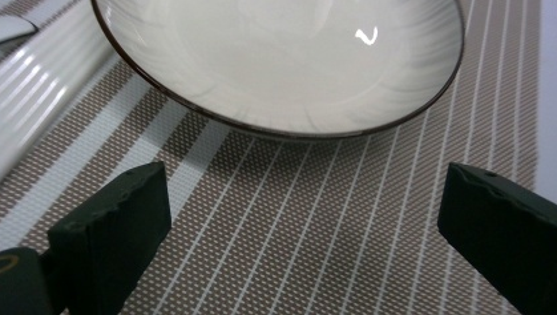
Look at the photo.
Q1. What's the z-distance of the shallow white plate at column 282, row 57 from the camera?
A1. 15.7 cm

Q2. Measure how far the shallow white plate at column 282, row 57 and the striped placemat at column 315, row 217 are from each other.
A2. 8.7 cm

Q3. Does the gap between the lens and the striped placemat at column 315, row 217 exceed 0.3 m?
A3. no

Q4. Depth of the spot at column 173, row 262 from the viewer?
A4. 11.1 cm

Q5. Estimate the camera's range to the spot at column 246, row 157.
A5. 13.3 cm

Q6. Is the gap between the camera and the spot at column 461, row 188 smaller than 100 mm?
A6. yes

